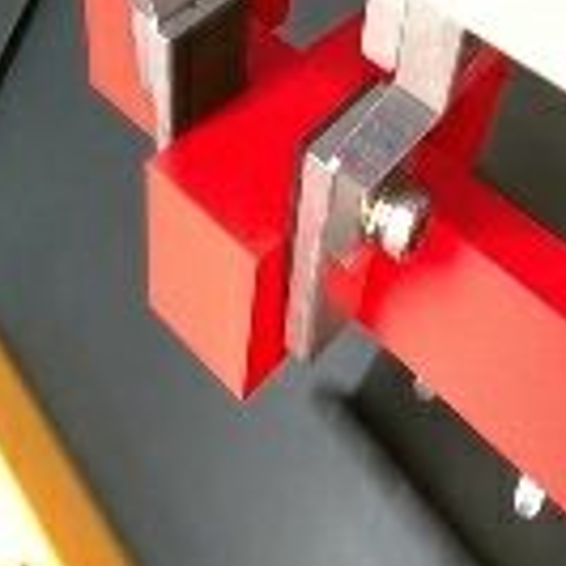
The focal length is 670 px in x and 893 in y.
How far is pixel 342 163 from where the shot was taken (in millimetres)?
123

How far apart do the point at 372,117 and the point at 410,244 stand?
0.065ft

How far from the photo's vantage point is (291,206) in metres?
0.135

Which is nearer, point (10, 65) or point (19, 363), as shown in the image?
point (19, 363)

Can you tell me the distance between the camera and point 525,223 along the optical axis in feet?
0.502

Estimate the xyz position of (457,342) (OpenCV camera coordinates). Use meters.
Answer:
(0.038, 0.010, 0.152)

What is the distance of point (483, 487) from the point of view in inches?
10.59

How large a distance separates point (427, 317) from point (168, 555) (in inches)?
8.52

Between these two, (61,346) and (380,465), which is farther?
(61,346)

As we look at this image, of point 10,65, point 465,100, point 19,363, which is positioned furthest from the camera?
point 10,65

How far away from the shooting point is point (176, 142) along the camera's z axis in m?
0.150

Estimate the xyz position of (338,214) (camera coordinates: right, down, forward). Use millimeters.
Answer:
(10, -9, 125)

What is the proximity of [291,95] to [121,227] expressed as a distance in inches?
8.59

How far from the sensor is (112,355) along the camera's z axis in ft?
1.169

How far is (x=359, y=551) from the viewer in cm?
28.9

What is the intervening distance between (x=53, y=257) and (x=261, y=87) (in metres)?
0.252

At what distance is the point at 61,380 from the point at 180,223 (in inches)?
9.89

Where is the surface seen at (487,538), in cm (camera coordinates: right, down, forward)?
(8.1, 7.6, 26.5)

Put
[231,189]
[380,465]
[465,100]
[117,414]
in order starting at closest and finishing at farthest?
[231,189] → [465,100] → [380,465] → [117,414]

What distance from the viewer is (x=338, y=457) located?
0.300 meters

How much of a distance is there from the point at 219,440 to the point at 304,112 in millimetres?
186

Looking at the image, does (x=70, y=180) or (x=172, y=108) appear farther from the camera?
(x=70, y=180)

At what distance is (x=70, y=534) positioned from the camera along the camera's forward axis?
309mm
